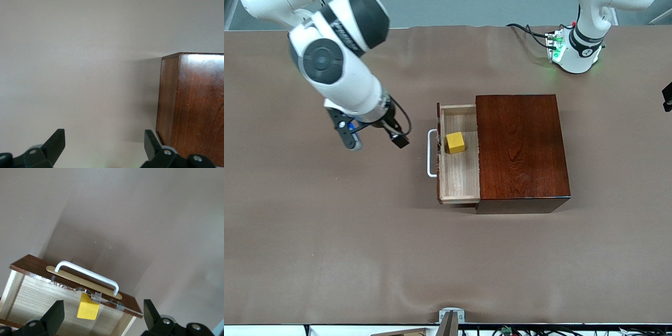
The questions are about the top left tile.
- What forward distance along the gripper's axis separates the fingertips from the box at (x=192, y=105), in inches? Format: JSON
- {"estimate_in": 9.2}
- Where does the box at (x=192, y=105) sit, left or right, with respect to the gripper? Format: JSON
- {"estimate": "right"}
